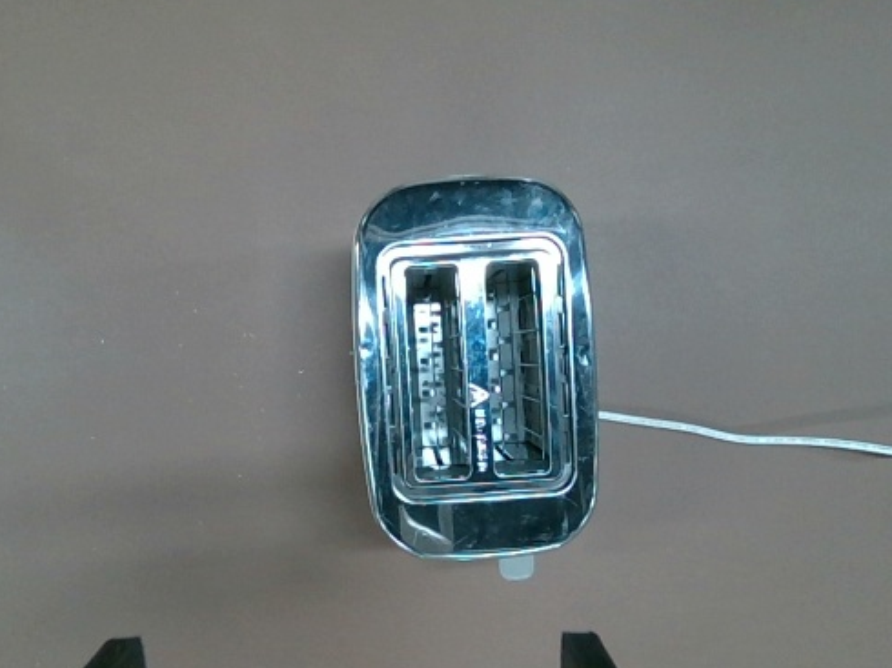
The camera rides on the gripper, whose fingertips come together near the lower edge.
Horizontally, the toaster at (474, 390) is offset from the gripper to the right.
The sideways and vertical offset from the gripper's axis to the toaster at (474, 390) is 60 millimeters right and 26 millimeters up.
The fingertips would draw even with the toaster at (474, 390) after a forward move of 293 millimeters.
